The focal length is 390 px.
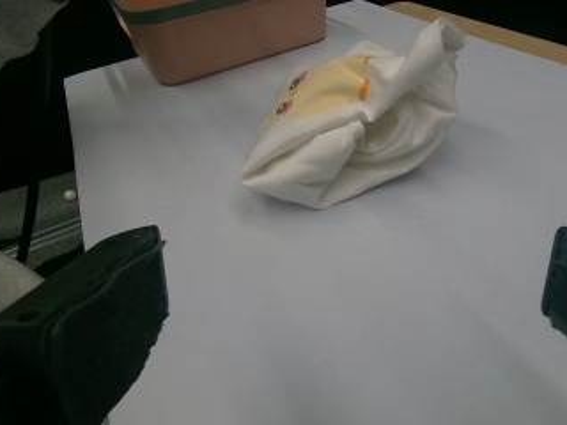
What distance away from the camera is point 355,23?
0.586 m

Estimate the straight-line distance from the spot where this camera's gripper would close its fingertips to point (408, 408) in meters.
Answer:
0.117

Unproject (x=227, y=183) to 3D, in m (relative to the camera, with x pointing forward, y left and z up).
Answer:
(0.332, 0.046, 0.025)

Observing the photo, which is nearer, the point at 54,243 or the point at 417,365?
the point at 417,365

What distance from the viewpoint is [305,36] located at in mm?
522

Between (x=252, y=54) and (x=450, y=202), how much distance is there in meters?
0.345

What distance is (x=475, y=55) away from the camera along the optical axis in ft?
1.470

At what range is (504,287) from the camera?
0.215 metres

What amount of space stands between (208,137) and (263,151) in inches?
5.27

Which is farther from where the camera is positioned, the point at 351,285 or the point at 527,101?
the point at 527,101

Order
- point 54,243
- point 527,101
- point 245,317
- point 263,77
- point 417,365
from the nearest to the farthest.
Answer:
point 417,365, point 245,317, point 527,101, point 263,77, point 54,243

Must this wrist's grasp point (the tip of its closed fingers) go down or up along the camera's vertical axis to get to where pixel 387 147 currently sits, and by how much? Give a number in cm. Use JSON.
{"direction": "up", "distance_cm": 5.4}

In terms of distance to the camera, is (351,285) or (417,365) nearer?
(417,365)

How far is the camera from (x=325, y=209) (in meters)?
0.290

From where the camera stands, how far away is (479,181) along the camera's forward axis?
0.938 feet

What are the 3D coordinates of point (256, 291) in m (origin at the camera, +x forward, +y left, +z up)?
(0.245, 0.017, -0.050)

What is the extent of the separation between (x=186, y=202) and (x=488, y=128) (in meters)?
0.274

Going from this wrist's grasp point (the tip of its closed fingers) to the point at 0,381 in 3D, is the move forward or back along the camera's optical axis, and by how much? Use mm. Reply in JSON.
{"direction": "back", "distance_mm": 54}

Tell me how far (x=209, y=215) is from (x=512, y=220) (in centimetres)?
22.1

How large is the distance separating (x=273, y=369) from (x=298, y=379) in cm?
1.5

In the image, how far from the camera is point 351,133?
25.9 cm

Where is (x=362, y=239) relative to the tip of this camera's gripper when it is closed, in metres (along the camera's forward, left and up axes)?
(0.151, -0.035, -0.012)

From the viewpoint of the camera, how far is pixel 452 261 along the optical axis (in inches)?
9.29

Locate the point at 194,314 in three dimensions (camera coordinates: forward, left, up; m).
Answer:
(0.239, 0.054, -0.062)

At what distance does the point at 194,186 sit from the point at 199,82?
21.4 cm

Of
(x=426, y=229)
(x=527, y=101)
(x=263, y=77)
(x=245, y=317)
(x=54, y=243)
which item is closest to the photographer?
(x=245, y=317)

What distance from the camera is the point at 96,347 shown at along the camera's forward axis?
0.067m
